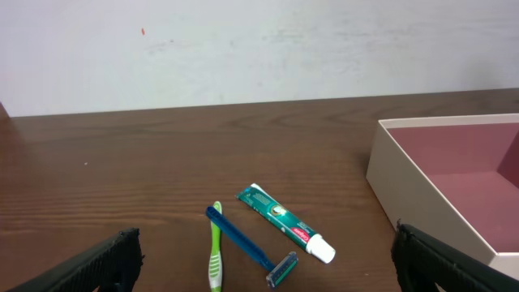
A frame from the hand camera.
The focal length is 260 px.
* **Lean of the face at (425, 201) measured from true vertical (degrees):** 2
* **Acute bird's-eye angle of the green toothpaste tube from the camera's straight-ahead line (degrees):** 40
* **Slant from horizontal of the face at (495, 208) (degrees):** 1
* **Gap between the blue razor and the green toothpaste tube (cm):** 1
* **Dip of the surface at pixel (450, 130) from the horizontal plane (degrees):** 90
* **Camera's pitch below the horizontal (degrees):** 32
